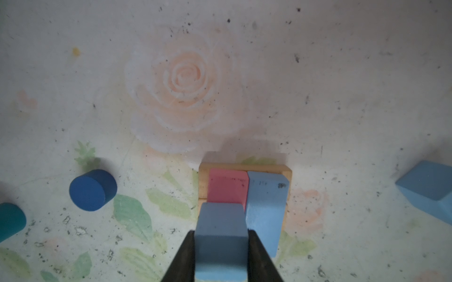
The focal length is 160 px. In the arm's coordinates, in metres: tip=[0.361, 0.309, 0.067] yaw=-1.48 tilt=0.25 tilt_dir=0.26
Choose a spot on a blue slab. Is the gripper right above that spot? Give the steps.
Blue slab: pixel (222, 231)
Going straight down, the gripper lands at: (219, 240)
Gap right in the picture ≈ 0.002 m
Gap up in the picture ≈ 0.011 m
Picture right, in the arm's axes = (cos(yaw), sin(yaw)) = (cos(-1.48), sin(-1.48)) = (0.091, -0.996)
Picture up, in the arm's axes = (-sin(yaw), cos(yaw)) = (0.996, 0.091)
Move = gap right × picture right + gap up × picture up = 0.002 × (0.091, -0.996) + 0.011 × (0.996, 0.091) = (0.011, -0.001) m
New position = tip + move = (0.361, 0.309) + (0.011, -0.001) = (0.372, 0.308) m
Length of the move = √(0.011² + (-0.001)²) = 0.011 m
Lined up (within 0.02 m)? 0.011 < 0.02, so yes
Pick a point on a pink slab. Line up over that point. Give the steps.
Pink slab: pixel (228, 182)
Going straight down, the gripper lands at: (219, 240)
Gap right in the picture ≈ 0.005 m
Gap up in the picture ≈ 0.024 m
Picture right, in the arm's axes = (cos(yaw), sin(yaw)) = (cos(-1.48), sin(-1.48)) = (0.091, -0.996)
Picture up, in the arm's axes = (-sin(yaw), cos(yaw)) = (0.996, 0.091)
Move = gap right × picture right + gap up × picture up = 0.005 × (0.091, -0.996) + 0.024 × (0.996, 0.091) = (0.024, -0.003) m
New position = tip + move = (0.361, 0.309) + (0.024, -0.003) = (0.385, 0.306) m
Length of the move = √(0.024² + (-0.003)²) = 0.024 m
Lined up already (within 0.02 m)? 0.024 ≥ 0.02, so no
